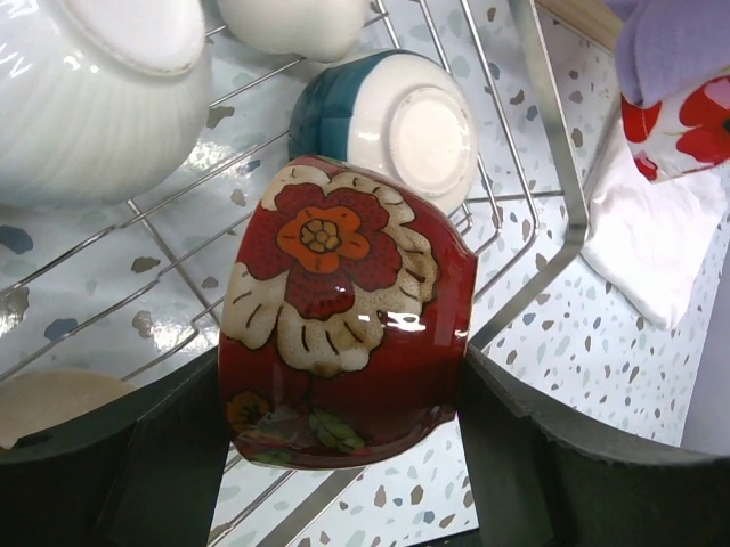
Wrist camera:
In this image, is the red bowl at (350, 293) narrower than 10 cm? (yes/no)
yes
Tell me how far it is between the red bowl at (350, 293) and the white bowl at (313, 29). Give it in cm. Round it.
Roughly 18 cm.
